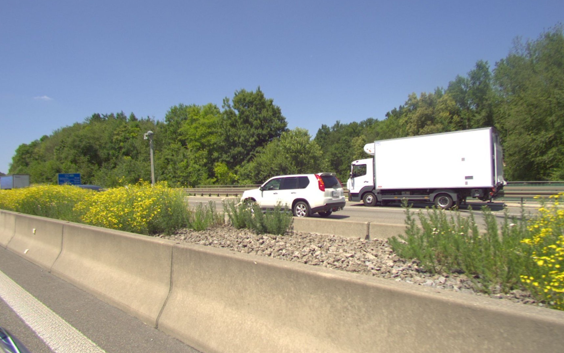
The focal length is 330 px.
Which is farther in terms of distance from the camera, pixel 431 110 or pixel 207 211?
pixel 431 110

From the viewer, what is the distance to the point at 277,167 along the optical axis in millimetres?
29587

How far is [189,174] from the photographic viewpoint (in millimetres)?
49212

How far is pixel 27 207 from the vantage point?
327 inches

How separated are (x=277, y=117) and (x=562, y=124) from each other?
94.6 ft

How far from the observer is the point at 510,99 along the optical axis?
3520cm

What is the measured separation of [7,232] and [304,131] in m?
26.2

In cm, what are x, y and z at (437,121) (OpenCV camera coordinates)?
(2581, -888, 5548)

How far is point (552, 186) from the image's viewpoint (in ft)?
42.2

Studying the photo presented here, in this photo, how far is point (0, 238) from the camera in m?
8.33

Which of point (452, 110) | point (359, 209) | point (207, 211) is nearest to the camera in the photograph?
point (207, 211)

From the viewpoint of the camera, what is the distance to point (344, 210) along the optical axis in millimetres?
10913

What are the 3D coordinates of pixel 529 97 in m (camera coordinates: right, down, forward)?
(24.68, -7.67, 33.57)

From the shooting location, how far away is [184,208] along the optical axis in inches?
232

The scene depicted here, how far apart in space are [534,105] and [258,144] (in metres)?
29.2

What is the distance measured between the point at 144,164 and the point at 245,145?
39.2 m

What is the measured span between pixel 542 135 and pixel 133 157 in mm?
70529

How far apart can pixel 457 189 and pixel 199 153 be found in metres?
49.6

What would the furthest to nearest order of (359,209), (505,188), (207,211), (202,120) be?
1. (202,120)
2. (505,188)
3. (359,209)
4. (207,211)

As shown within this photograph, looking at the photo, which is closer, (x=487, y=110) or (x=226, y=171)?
(x=226, y=171)

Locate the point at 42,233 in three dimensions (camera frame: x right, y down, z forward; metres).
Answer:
(-4.60, 1.07, 6.17)

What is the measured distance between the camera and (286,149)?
29.6 m

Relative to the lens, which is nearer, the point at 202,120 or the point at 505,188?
the point at 505,188
